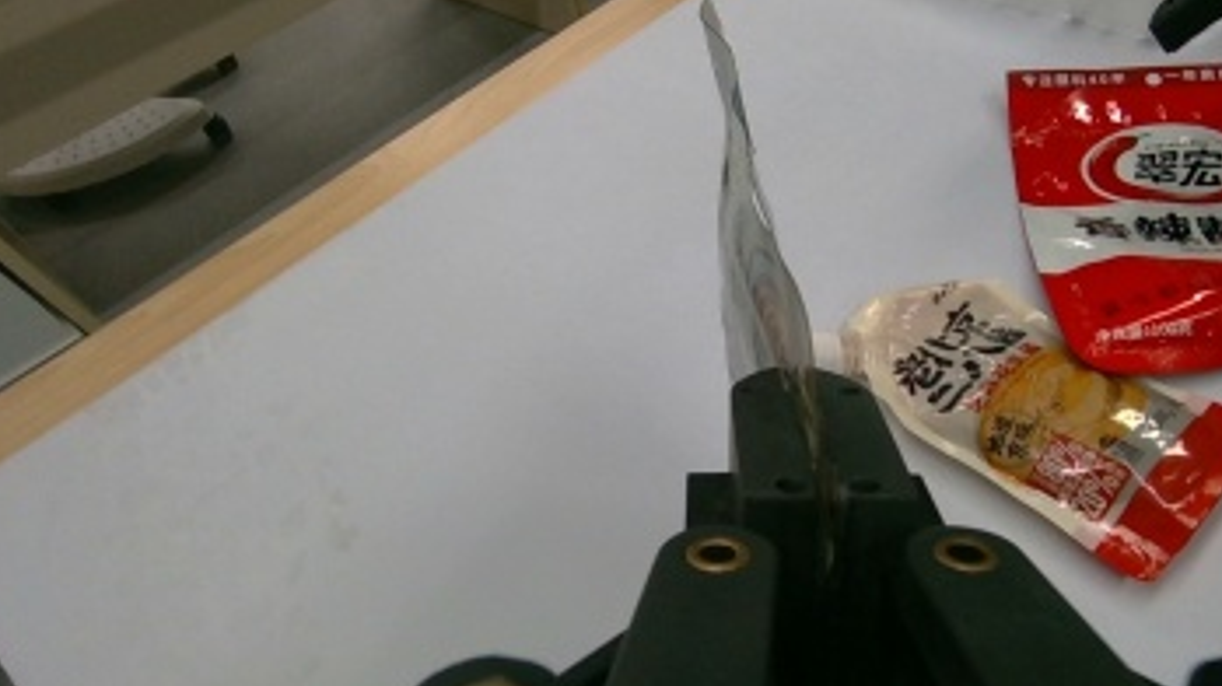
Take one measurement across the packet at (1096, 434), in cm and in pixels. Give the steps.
Real size: about 15.6 cm
Opposite edges: (886, 295), (1210, 510)
Size in pixels = sqrt((1210 - 886)^2 + (510 - 295)^2) = 389 px
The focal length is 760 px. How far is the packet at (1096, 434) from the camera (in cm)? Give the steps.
Depth = focal length * real size / size in pixels = 760 * 15.6 / 389 = 30.5 cm
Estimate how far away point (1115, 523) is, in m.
0.270
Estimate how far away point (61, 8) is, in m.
1.081
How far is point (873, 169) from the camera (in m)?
0.425
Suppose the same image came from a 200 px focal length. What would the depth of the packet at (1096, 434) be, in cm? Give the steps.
Depth = focal length * real size / size in pixels = 200 * 15.6 / 389 = 8.0 cm
